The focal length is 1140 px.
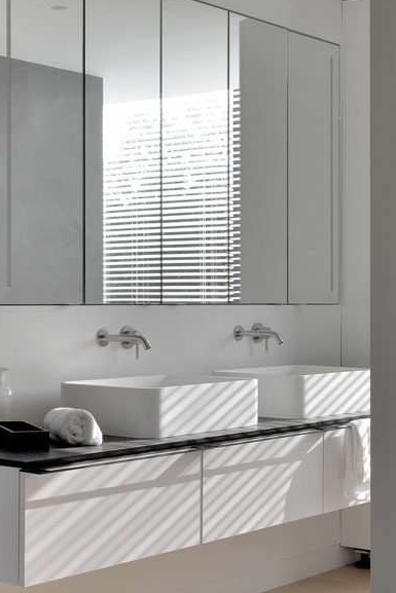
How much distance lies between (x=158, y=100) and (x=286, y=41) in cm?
98

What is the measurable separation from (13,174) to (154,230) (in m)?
0.75

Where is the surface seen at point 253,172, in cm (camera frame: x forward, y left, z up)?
(500, -24, 54)

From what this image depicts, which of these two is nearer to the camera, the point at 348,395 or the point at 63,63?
the point at 63,63

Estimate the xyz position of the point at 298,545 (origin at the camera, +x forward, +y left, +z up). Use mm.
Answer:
(5216, -458, -1136)

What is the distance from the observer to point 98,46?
166 inches

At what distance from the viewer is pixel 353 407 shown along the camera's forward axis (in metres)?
4.94

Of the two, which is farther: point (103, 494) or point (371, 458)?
point (103, 494)

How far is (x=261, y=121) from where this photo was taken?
5.05 metres

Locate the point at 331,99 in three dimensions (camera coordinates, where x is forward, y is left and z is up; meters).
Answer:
(5.50, -0.64, 0.95)

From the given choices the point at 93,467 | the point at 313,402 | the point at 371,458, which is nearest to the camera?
the point at 371,458

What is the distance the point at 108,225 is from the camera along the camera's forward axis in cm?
426

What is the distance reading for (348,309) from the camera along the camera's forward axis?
5.52m

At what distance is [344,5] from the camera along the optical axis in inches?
219

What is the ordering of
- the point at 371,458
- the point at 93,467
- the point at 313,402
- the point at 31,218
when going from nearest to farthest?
1. the point at 371,458
2. the point at 93,467
3. the point at 31,218
4. the point at 313,402

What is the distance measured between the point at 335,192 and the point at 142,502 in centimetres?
243

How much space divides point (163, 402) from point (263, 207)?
1.55 m

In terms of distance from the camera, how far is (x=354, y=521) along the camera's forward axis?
18.1ft

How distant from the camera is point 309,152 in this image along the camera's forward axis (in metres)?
5.36

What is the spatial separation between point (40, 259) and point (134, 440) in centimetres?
74

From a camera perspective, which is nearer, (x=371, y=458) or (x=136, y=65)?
(x=371, y=458)

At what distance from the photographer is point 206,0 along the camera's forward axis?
4.71 meters

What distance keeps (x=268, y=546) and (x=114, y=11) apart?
93.4 inches
